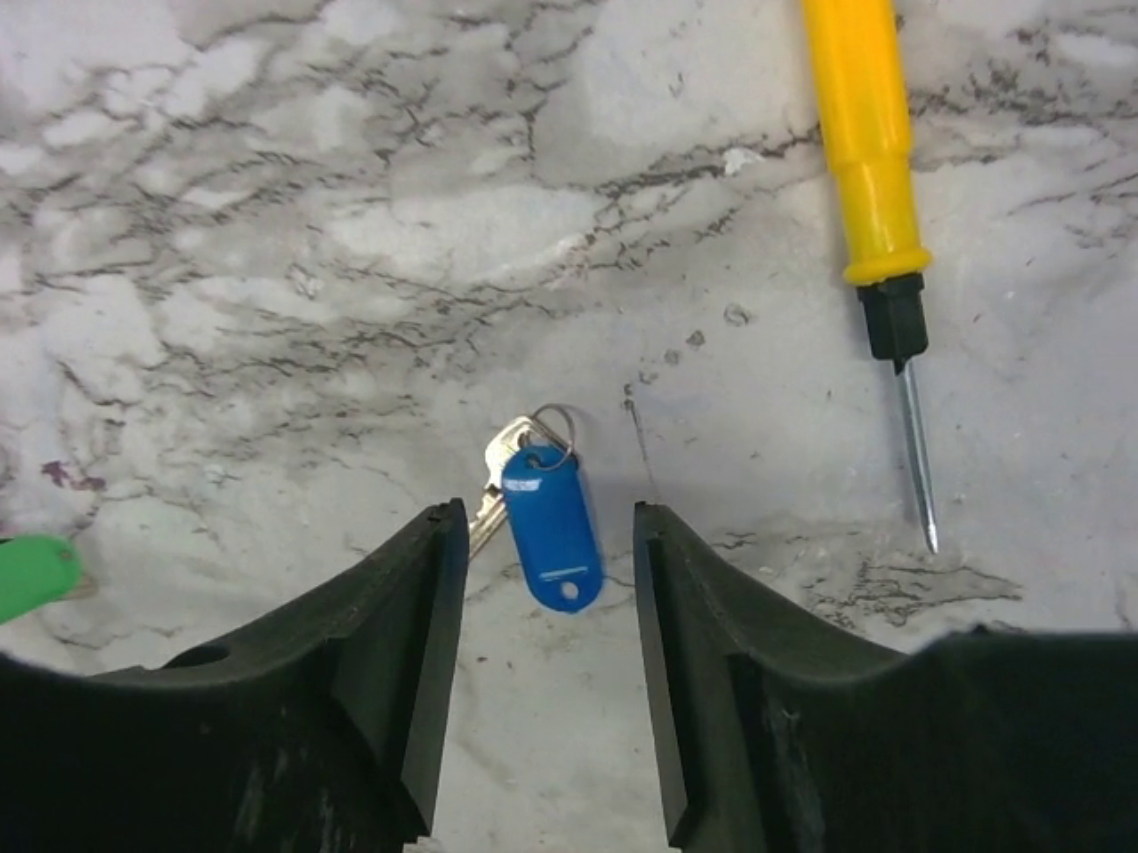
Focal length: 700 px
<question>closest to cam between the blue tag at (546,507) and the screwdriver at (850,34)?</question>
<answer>The screwdriver</answer>
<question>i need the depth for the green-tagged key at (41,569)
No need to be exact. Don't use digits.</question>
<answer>Eight inches</answer>
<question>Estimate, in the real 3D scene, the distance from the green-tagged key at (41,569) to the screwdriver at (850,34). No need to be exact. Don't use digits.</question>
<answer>Ten inches</answer>
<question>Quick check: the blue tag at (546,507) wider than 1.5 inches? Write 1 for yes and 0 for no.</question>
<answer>0</answer>
